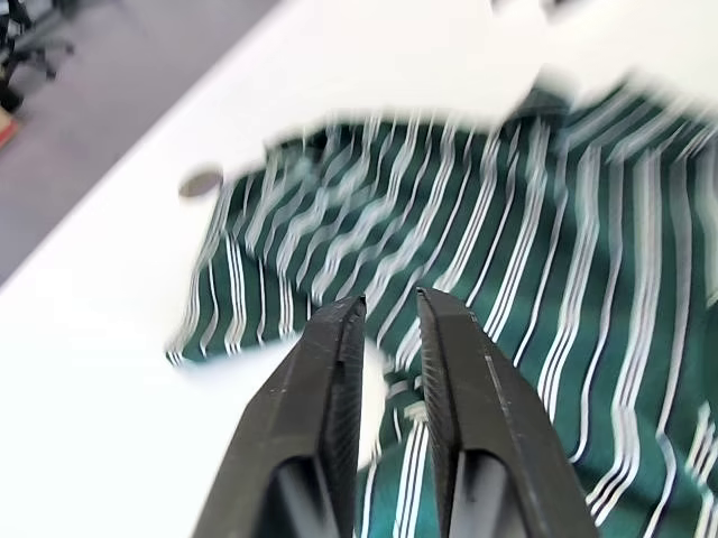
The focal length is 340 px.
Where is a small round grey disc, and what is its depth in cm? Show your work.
Pixel: (205, 179)
Opposite edges: (180, 193), (221, 172)
Apparent size = √((221 − 180)² + (193 − 172)²) = 46 px
Actual size ≈ 5.1 cm
Distance from the camera = focal length × actual size ÷ apparent size = 340 × 5.1 ÷ 46 = 37.7 cm
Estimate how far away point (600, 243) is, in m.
0.243
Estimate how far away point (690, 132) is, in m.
0.277
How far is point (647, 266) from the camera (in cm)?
23.2
